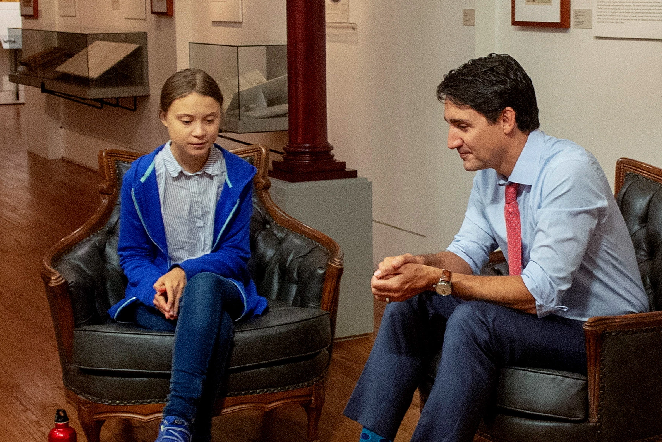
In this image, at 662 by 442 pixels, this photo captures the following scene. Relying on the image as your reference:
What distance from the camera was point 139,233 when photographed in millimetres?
3887

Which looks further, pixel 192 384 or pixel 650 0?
pixel 650 0

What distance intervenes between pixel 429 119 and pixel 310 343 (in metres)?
2.66

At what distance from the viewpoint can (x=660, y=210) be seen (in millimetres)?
3727

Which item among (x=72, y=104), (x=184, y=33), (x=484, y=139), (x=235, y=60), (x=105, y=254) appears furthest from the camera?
(x=72, y=104)

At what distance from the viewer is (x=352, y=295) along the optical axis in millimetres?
5276

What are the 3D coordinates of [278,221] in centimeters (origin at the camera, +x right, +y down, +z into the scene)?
(-19, 0, 430)

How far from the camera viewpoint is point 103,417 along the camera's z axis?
12.3 ft

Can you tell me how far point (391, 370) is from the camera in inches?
129

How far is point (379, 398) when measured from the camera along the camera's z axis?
327 cm

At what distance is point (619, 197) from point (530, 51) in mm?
1748

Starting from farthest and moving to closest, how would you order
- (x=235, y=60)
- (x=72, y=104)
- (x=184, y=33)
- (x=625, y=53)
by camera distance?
(x=72, y=104) → (x=184, y=33) → (x=235, y=60) → (x=625, y=53)

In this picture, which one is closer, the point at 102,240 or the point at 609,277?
the point at 609,277

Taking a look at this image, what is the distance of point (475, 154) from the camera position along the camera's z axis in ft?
10.7

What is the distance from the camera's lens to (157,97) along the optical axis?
975 cm

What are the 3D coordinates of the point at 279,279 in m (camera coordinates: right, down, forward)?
(-0.18, 0.21, 4.20)

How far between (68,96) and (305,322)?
7.26 metres

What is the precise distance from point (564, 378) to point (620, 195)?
37.5 inches

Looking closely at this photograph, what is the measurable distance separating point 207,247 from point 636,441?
1.52 m

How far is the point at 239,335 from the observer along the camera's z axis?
3702mm

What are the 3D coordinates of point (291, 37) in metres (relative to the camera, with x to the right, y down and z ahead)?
(-0.17, -0.80, 5.21)

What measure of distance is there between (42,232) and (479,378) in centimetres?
545
